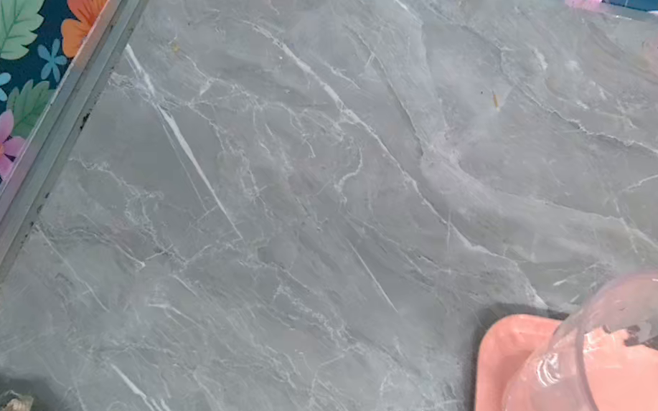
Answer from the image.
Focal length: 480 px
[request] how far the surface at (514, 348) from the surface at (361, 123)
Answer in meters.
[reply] About 0.209 meters, straight-line.
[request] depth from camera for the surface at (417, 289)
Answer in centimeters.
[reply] 34.4 centimeters.
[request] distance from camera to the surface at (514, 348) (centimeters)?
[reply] Around 31.6 centimeters.
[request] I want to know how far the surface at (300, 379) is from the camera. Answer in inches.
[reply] Approximately 12.5 inches.
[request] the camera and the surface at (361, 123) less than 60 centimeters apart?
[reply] yes
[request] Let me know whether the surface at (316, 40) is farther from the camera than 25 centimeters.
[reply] yes
